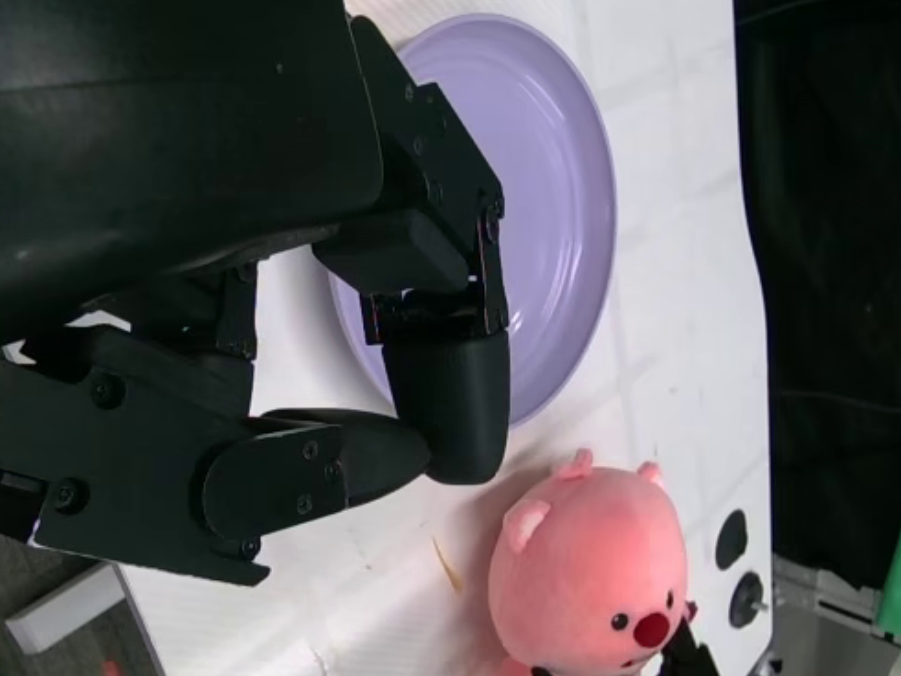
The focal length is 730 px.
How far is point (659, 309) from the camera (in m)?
0.53
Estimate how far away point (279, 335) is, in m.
0.32
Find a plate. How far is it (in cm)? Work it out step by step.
Pixel: (522, 98)
Edges: (478, 15), (582, 355)
Span in pixels = √((582 - 478)² + (355 - 15)²) = 356 px
True span ≈ 18.9 cm
Distance = focal length × true span / span in pixels = 730 × 18.9 / 356 = 38.8 cm
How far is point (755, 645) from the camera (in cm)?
81.3
